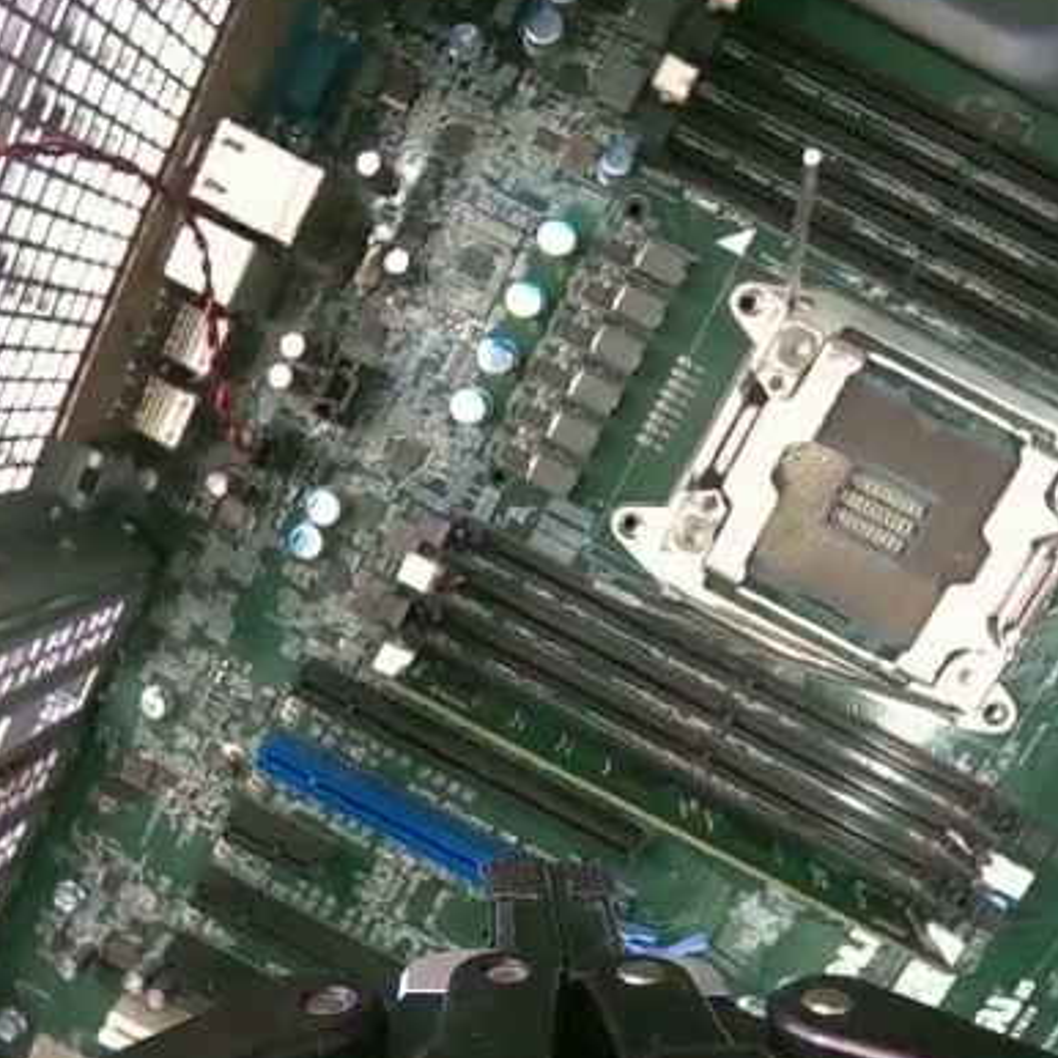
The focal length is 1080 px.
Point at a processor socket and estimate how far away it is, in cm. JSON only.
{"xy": [881, 511], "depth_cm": 24.6}
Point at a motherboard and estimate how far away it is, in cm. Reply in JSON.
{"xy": [881, 579], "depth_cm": 24.7}
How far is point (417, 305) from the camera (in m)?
0.250
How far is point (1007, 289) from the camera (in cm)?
23.5
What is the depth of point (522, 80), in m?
0.241
